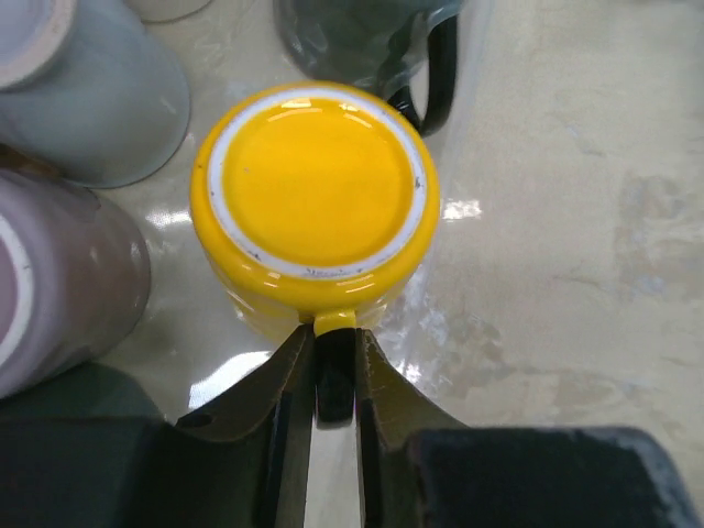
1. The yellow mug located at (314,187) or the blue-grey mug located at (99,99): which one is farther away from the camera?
The blue-grey mug
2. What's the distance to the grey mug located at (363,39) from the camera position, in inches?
7.1 inches
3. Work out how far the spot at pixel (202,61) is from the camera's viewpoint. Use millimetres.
220 millimetres
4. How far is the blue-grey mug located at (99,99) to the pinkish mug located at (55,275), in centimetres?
6.7 centimetres
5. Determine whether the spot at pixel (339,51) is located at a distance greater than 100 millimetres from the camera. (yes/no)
Yes
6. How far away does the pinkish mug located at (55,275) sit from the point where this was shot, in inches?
5.3 inches
